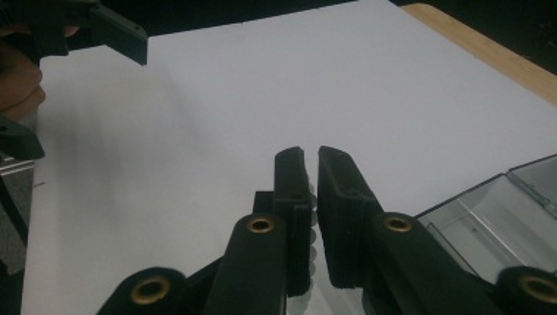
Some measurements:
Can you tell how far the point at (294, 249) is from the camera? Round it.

Approximately 8 centimeters

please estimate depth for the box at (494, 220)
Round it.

Approximately 24 centimeters

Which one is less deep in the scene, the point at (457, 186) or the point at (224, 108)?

The point at (457, 186)

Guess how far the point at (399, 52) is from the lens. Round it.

Approximately 41 centimeters

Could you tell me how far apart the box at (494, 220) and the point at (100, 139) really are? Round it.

Approximately 34 centimeters

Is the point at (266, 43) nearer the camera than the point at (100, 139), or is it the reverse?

The point at (100, 139)

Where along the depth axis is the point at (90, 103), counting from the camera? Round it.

Approximately 32 centimeters

